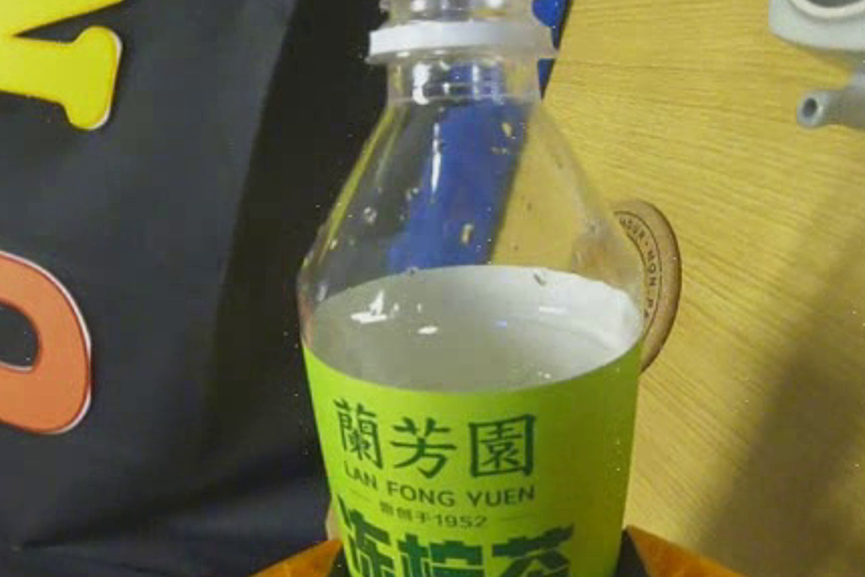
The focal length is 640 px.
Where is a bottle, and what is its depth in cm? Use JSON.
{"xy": [469, 284], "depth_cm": 9.3}
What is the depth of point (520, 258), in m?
0.095
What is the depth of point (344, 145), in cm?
58.5
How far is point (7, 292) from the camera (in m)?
0.571
